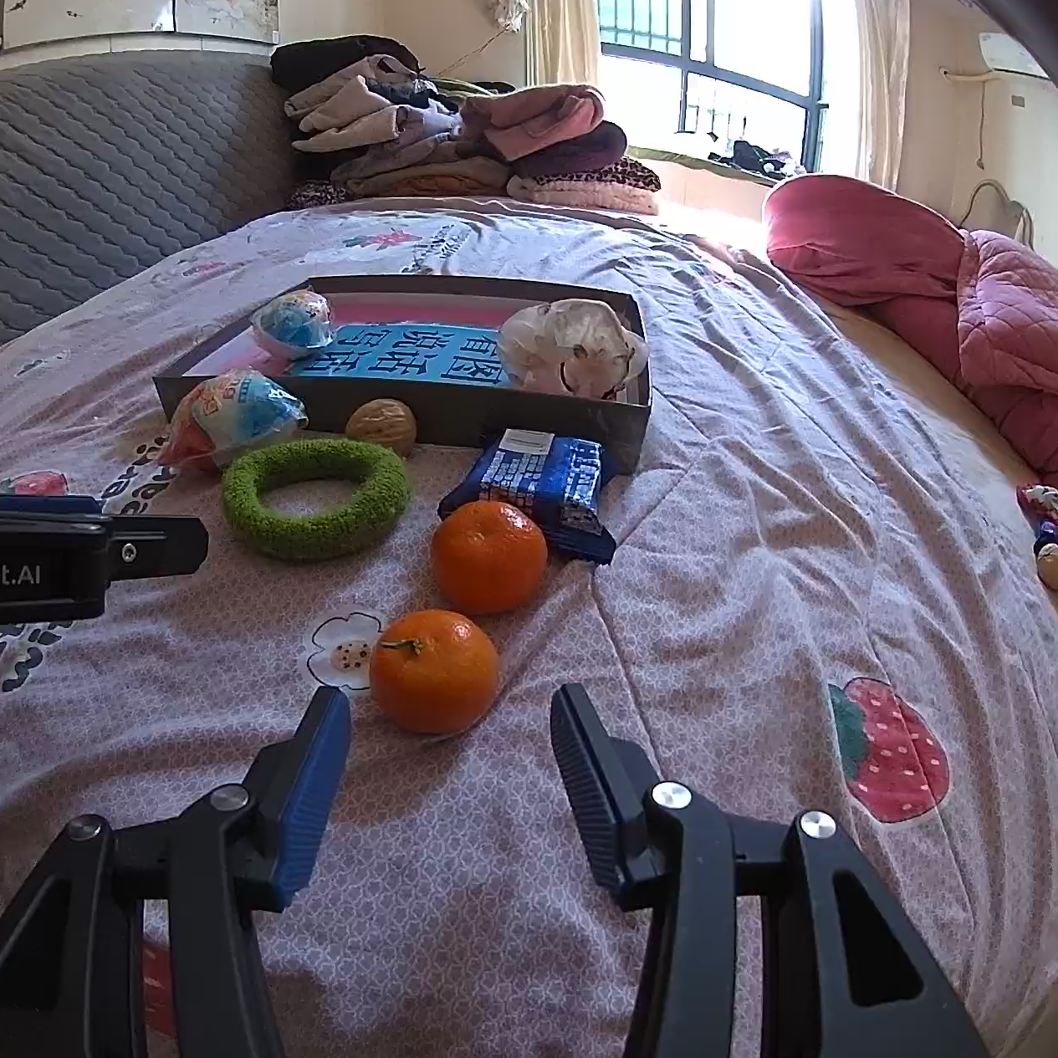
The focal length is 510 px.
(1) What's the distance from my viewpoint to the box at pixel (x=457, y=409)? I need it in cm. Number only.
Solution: 24.3
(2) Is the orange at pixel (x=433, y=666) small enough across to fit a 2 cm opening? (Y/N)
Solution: N
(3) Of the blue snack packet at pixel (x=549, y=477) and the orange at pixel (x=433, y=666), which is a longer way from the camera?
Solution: blue snack packet
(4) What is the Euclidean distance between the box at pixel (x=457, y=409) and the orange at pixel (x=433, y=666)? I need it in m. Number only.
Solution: 0.146
